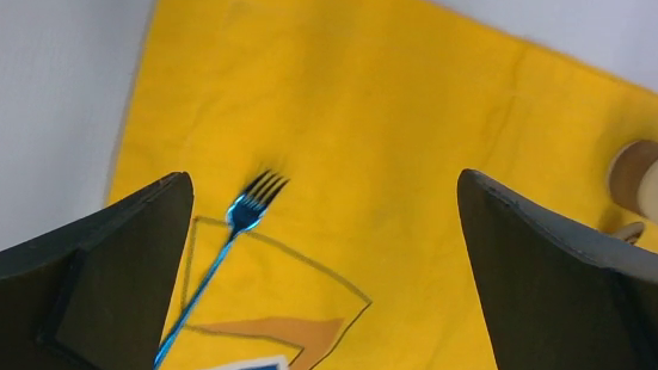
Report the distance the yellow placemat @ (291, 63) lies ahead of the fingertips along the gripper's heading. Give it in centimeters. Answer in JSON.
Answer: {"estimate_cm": 15.8}
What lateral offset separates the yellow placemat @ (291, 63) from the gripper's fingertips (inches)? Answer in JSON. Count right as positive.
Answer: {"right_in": -0.9}
